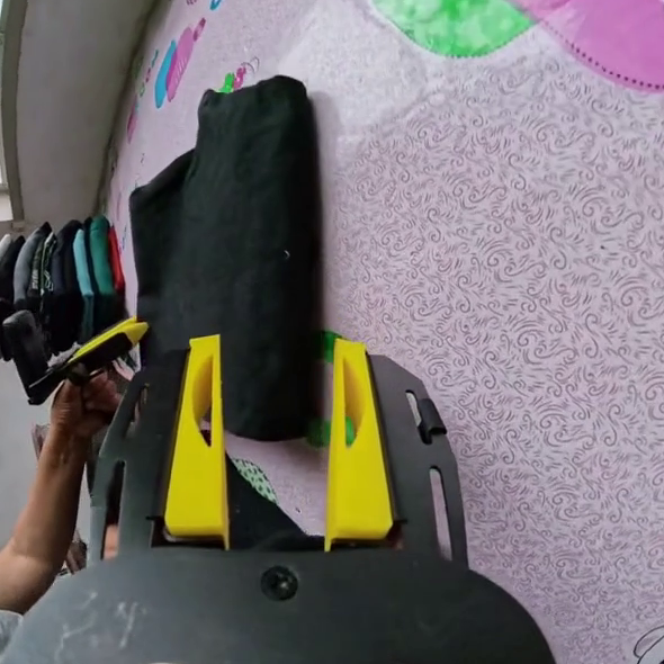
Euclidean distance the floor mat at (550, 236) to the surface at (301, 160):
0.206 m
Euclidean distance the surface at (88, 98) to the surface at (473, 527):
1.812 m
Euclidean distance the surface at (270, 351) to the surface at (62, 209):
2.081 m
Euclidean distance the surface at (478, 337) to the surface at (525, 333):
0.030 m
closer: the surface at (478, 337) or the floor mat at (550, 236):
the floor mat at (550, 236)
